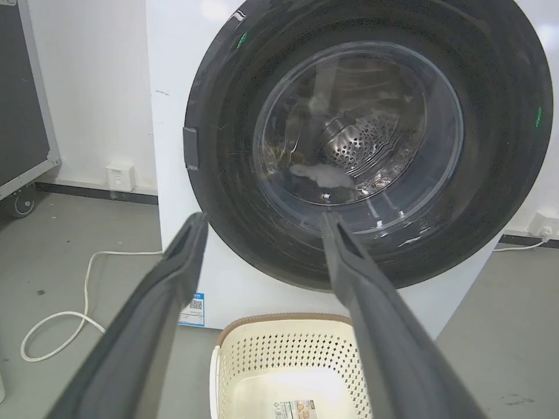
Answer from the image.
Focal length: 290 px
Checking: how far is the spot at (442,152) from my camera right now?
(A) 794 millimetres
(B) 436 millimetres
B
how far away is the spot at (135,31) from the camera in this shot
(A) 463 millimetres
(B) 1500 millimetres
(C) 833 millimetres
C
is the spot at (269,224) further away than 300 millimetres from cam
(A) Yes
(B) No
A
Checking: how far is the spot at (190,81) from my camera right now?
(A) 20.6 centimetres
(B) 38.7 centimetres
B
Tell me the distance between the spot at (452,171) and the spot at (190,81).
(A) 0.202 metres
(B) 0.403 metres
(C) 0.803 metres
B
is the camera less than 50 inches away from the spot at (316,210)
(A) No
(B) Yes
B
